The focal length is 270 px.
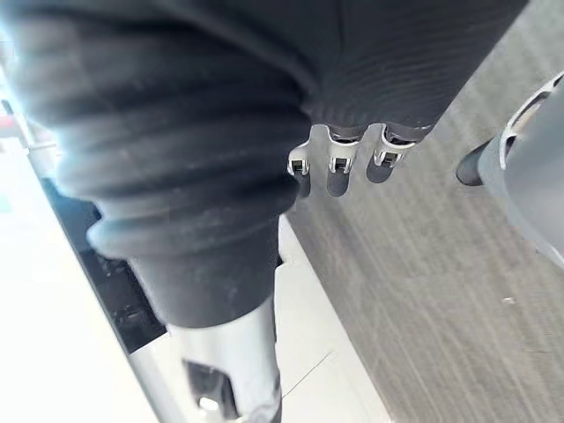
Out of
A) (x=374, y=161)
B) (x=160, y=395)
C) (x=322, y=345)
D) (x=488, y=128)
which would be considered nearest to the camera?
(x=374, y=161)

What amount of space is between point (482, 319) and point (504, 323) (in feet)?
0.144

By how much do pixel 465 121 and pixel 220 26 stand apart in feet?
2.099

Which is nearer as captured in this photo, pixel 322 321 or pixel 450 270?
pixel 450 270

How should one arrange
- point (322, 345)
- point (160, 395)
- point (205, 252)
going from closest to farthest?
point (205, 252)
point (160, 395)
point (322, 345)

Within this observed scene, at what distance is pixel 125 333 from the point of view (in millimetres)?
756

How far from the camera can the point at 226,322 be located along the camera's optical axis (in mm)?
63

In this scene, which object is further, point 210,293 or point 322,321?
point 322,321

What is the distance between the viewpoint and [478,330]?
664 mm

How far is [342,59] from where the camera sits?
0.065 meters

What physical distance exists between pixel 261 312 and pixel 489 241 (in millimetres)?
691

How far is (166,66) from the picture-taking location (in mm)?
45

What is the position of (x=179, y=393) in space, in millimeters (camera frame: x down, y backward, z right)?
(498, -768, -279)

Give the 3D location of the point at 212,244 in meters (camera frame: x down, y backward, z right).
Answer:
(0.005, -0.057, -0.013)

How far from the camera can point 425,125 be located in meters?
0.113

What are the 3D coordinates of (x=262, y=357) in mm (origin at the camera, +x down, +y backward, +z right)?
(36, -70, -3)

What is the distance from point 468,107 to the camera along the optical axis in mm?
513

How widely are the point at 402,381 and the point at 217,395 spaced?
1067 mm

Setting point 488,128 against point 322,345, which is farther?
point 322,345

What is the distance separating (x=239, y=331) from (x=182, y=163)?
0.042 metres

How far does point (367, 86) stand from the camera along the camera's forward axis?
0.077 metres

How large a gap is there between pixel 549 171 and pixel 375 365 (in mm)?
1001

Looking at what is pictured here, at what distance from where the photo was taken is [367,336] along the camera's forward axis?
0.947 metres
